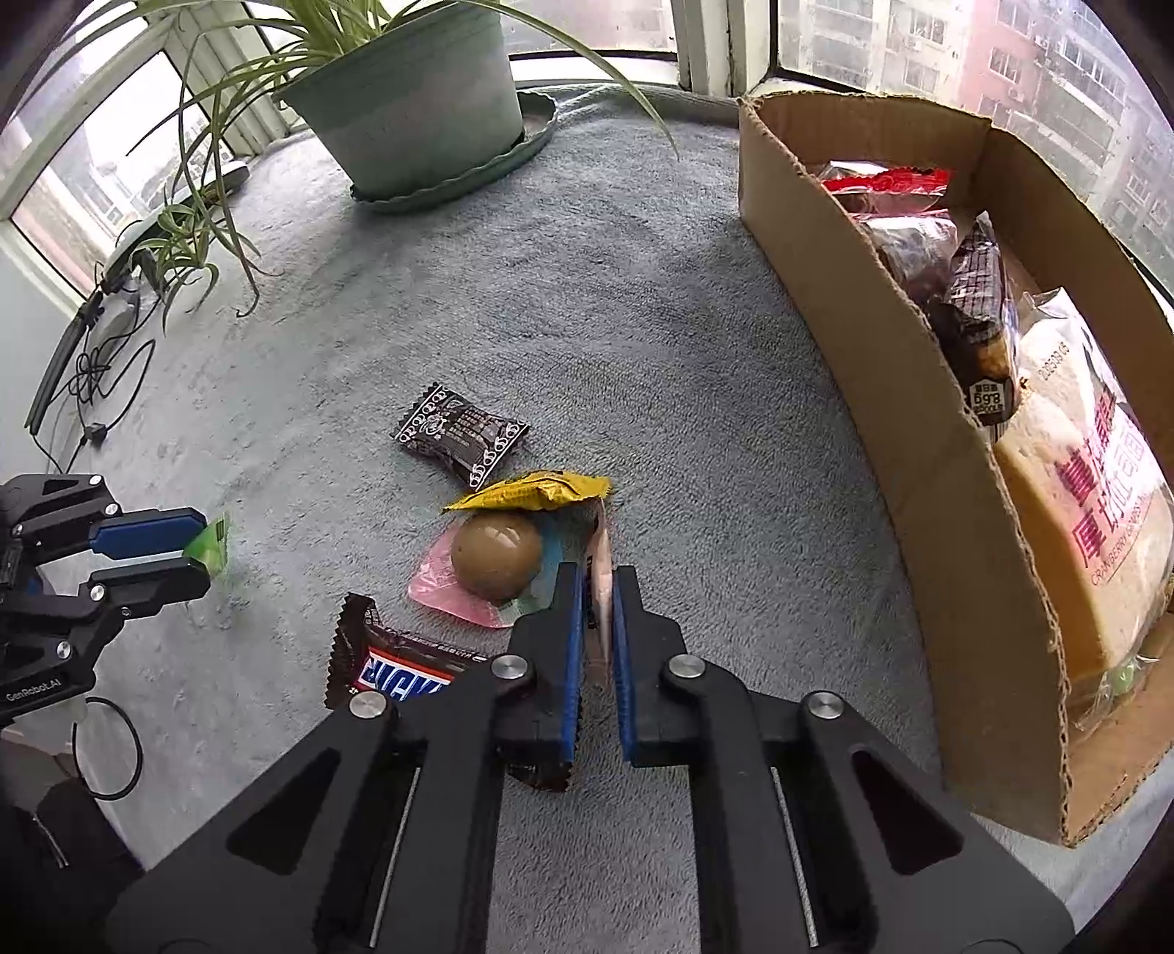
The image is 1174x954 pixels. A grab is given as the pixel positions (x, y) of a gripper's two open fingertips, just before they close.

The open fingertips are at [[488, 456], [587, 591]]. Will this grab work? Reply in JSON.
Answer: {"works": true}

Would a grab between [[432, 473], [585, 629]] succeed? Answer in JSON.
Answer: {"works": true}

